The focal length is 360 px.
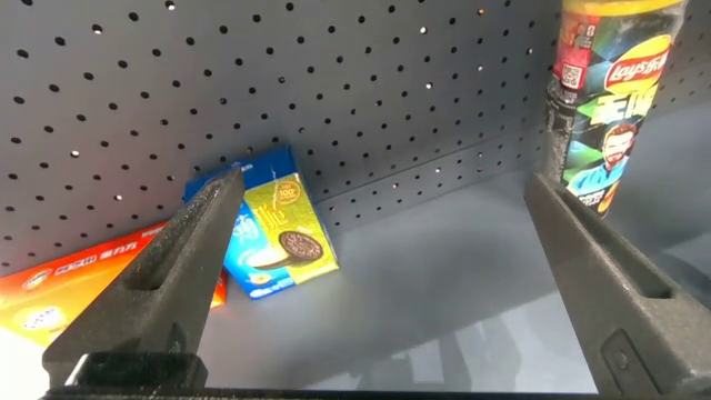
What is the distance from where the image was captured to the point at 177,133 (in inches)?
11.43

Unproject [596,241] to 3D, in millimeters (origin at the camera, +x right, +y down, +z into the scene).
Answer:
(58, 10, 88)

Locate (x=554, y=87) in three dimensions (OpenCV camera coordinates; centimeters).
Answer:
(16.0, -9.0, 29.1)

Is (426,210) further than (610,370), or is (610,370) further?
(426,210)

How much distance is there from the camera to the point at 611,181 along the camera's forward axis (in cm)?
32.2

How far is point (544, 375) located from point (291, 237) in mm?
231

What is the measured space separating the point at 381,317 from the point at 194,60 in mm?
260

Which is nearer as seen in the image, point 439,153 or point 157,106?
point 157,106

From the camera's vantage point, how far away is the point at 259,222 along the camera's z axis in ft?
1.009

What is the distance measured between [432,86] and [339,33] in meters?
0.102

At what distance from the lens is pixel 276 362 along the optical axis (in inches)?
12.77

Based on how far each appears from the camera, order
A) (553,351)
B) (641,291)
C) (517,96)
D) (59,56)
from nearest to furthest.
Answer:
(641,291) < (59,56) < (553,351) < (517,96)

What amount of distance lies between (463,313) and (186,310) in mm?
286

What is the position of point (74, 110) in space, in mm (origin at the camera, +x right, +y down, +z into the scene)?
(-197, -62, 257)

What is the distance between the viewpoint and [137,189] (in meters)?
0.309

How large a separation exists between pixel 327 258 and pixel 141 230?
0.566 ft

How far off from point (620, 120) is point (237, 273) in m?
0.350

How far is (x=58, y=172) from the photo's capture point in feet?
0.919

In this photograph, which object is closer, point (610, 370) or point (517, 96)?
point (610, 370)

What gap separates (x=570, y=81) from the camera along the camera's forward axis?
10.76 inches

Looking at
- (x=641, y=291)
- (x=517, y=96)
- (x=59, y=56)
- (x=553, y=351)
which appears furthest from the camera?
(x=517, y=96)

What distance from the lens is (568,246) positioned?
9.5cm

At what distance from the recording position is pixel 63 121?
0.850ft
